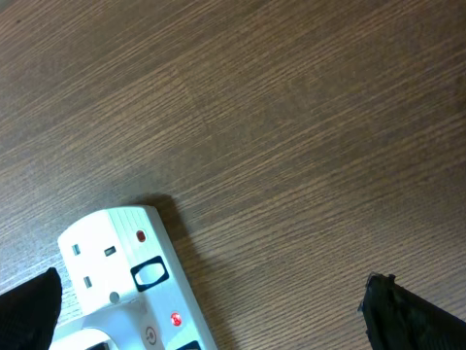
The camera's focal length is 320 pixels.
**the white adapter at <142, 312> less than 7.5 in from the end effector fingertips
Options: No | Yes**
Yes

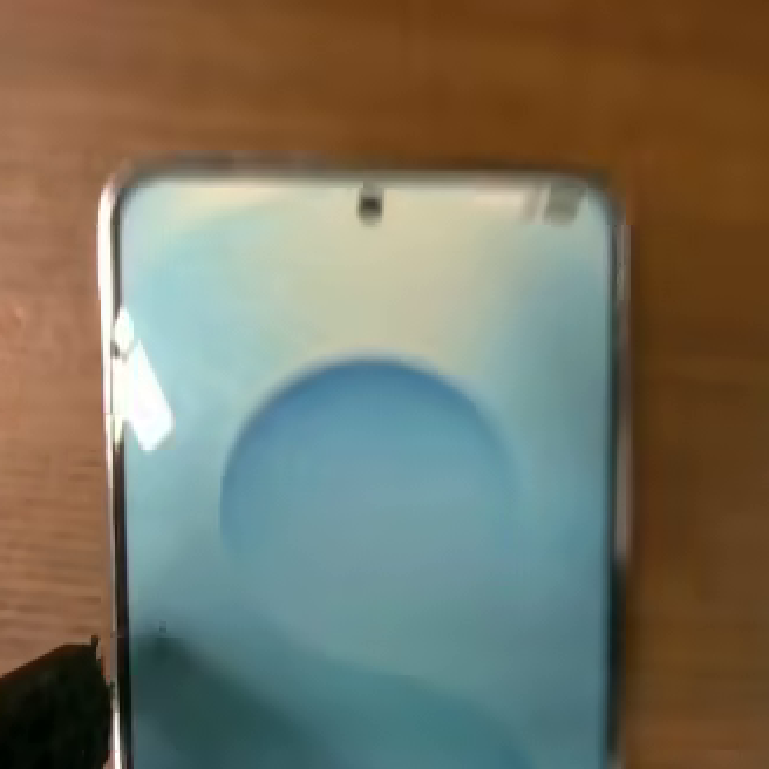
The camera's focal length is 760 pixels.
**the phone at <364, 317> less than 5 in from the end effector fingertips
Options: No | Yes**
Yes

